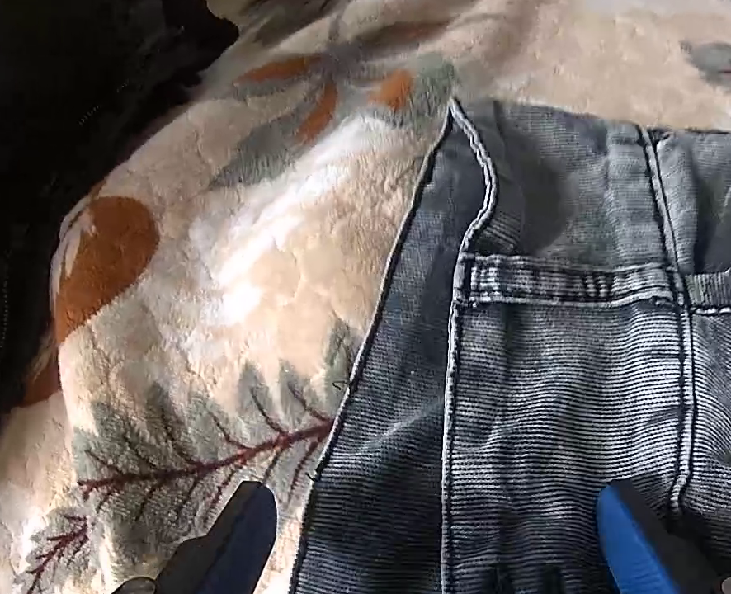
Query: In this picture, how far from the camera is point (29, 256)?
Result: 23.2 centimeters
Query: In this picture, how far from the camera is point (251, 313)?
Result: 17.5 centimeters
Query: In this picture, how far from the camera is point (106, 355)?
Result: 17.8 centimeters
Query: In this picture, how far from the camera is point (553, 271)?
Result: 12.9 centimeters
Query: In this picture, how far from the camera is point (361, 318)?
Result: 15.2 centimeters
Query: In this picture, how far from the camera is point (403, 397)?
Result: 13.0 centimeters
